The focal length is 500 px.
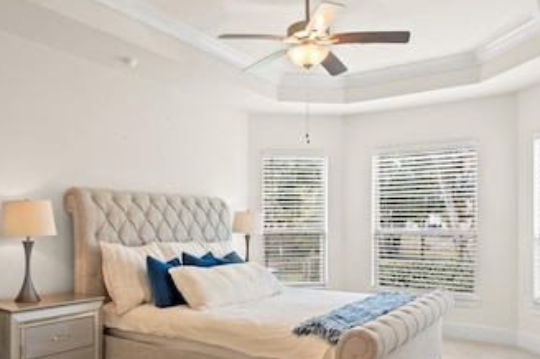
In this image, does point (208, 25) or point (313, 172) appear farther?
point (313, 172)

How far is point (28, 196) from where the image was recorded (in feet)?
12.3

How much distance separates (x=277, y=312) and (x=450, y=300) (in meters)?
1.65

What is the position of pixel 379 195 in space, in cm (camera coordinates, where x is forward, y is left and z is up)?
(666, -136, -22)

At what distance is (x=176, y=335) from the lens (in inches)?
134

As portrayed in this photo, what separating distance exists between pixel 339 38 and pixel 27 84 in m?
2.39

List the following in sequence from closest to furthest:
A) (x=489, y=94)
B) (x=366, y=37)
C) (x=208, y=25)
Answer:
(x=366, y=37), (x=208, y=25), (x=489, y=94)

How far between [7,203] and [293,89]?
3705 millimetres

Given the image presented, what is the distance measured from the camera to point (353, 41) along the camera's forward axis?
3506 millimetres

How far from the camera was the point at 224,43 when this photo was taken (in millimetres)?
4889

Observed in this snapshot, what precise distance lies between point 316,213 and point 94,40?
12.4 feet

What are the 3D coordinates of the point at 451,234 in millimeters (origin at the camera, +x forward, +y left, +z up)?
(6151, -2083, -669)

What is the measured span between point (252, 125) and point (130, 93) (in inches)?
82.4

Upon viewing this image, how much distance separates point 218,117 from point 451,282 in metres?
3.35

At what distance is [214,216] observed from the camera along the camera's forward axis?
5526 millimetres

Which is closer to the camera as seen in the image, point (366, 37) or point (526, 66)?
point (366, 37)

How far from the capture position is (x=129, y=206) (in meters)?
4.38

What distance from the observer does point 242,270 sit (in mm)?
4266

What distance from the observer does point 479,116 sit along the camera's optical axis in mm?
6099

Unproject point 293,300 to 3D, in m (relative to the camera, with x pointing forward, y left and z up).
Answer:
(4.12, -0.18, -1.00)

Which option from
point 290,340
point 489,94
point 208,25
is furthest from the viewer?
point 489,94

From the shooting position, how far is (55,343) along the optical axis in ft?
10.8

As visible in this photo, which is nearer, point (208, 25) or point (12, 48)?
point (12, 48)
